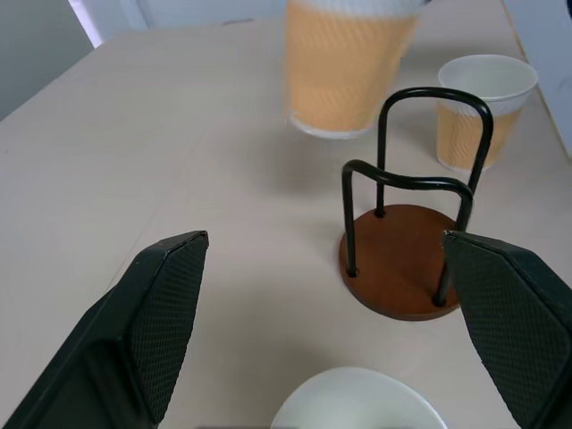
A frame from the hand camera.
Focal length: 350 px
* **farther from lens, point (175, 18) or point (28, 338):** point (175, 18)
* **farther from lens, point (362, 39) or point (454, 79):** point (454, 79)
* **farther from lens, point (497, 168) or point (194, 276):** point (497, 168)
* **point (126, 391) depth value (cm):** 6.2
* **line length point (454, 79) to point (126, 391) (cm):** 34.2
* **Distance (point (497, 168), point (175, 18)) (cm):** 83.9
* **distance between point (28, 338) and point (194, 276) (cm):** 29.7
